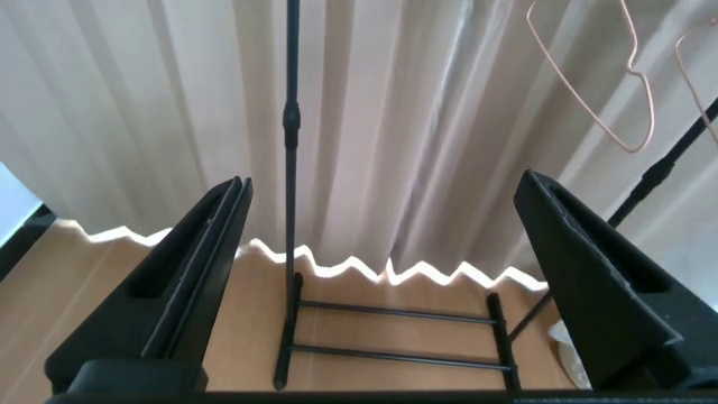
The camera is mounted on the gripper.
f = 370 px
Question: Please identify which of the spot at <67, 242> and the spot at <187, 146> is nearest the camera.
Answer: The spot at <187, 146>.

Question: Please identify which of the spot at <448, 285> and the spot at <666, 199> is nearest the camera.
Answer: The spot at <666, 199>.

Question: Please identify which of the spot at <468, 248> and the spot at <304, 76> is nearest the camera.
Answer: The spot at <304, 76>.

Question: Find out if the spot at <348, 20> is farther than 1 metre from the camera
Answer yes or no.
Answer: No.

